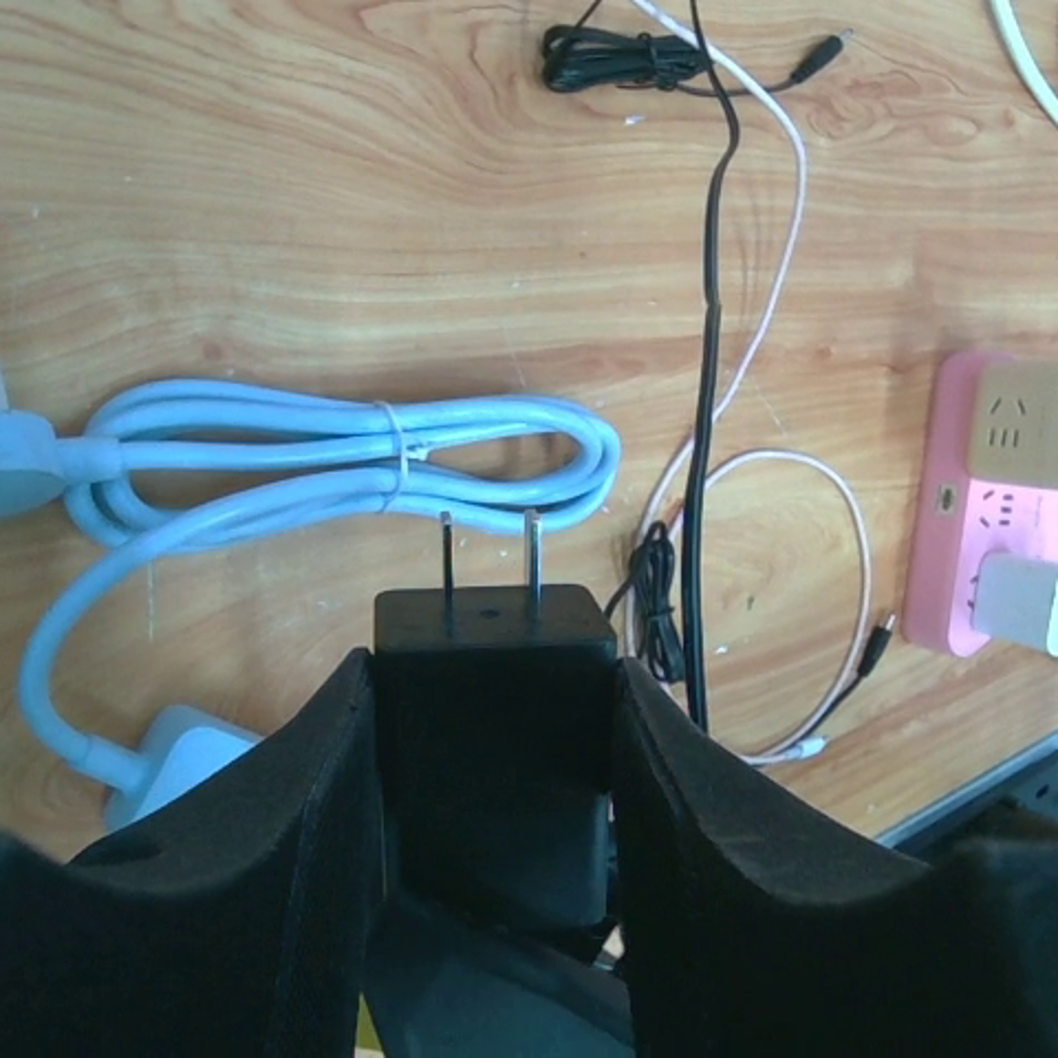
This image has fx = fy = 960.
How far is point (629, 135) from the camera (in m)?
0.343
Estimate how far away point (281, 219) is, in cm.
27.6
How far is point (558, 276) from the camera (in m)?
0.335
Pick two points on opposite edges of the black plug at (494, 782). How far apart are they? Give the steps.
Actual span ≈ 4.9 cm
Endpoints: (494, 587), (494, 922)
Span in pixels = 922 − 587 = 335 px
